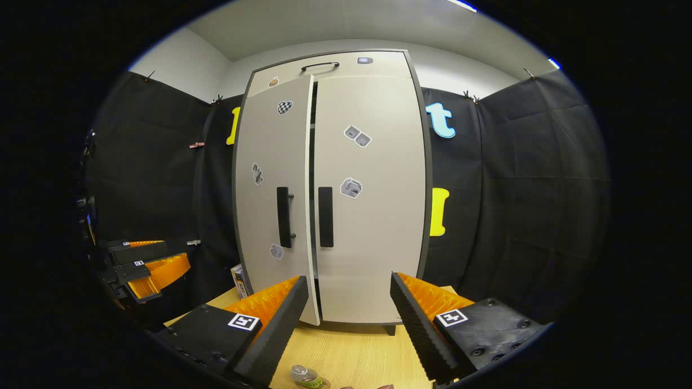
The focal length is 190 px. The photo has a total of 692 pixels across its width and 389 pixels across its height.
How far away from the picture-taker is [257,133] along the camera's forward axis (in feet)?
1.289

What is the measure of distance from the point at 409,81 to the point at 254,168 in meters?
0.476

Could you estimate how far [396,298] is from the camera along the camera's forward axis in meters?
0.114

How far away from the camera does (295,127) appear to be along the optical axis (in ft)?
1.156

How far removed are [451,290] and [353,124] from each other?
1023mm

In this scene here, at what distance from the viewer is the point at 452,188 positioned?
3.082ft

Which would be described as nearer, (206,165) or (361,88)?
(361,88)

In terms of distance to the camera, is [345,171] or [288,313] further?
[345,171]

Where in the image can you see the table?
[365,355]

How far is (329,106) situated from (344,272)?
0.454 metres

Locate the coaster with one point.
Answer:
(323, 383)

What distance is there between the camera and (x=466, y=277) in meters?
0.929

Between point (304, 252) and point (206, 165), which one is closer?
point (304, 252)

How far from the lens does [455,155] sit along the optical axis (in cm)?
92.4

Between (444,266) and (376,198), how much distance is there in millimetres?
981

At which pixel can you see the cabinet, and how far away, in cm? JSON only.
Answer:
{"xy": [332, 63], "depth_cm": 39.4}

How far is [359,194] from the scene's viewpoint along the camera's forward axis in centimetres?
38.4

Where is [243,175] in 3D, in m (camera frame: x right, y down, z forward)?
(-0.267, -0.056, 0.414)

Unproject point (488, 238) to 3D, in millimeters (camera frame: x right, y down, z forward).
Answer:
(874, 301, 818)

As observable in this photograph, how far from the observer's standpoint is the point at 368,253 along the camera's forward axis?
385mm
